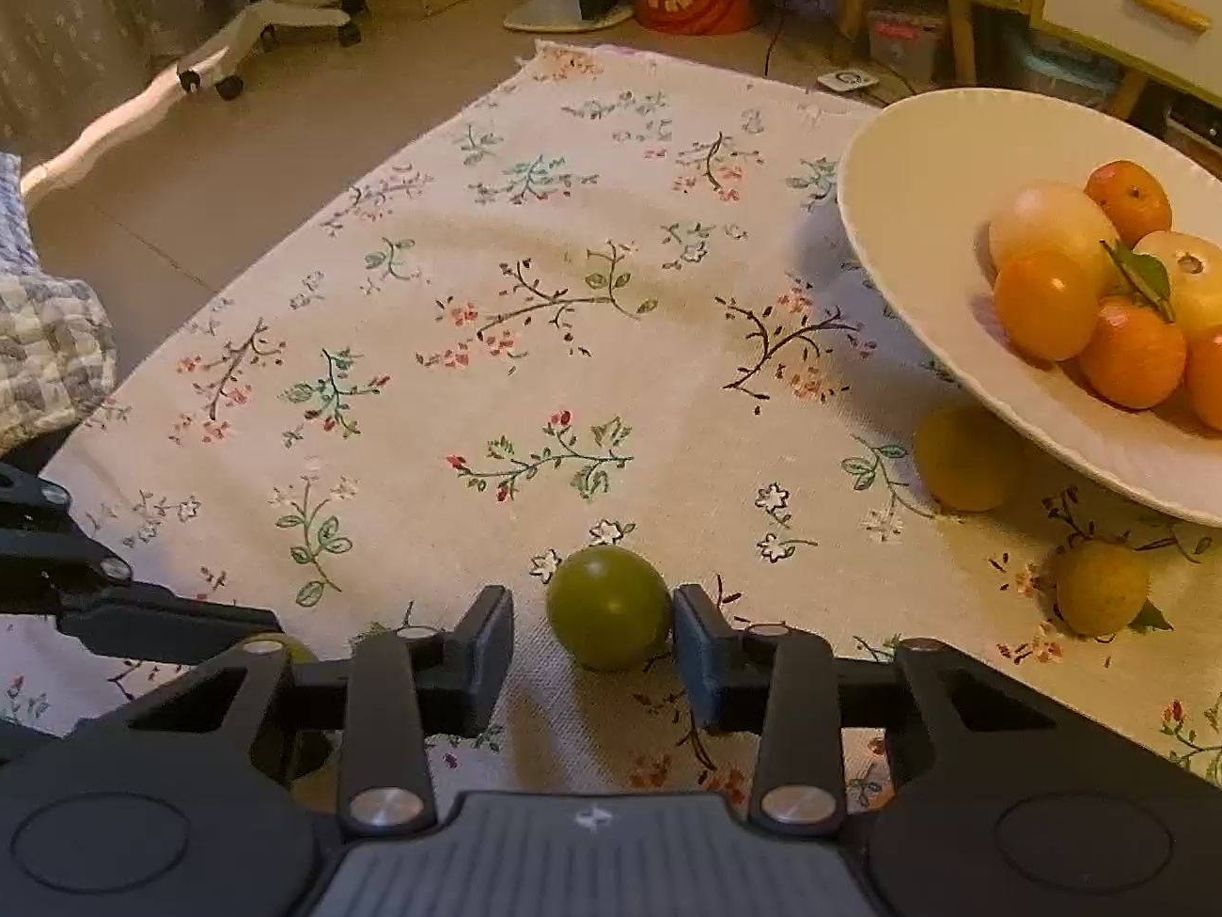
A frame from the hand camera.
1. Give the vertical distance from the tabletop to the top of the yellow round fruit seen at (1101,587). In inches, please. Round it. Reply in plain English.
The top of the yellow round fruit seen at (1101,587) is 1in above the tabletop.
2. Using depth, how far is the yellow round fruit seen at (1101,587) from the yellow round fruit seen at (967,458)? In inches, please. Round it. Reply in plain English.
The segment joining the yellow round fruit seen at (1101,587) and the yellow round fruit seen at (967,458) has a length of 2in.
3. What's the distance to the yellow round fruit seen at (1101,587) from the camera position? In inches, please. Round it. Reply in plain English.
From the lens, the yellow round fruit seen at (1101,587) is about 5in away.
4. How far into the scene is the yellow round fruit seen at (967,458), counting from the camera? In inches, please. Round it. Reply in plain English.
From the lens, the yellow round fruit seen at (967,458) is about 7in away.
